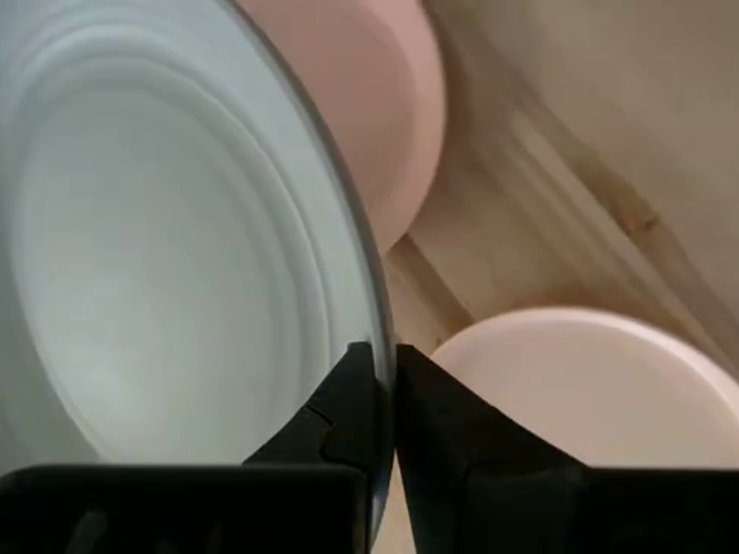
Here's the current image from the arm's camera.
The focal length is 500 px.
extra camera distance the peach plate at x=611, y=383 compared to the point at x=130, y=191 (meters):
0.119
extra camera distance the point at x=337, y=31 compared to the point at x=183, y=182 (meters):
0.154
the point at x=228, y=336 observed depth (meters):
0.140
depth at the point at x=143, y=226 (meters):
0.145
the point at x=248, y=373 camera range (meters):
0.140
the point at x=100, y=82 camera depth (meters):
0.137
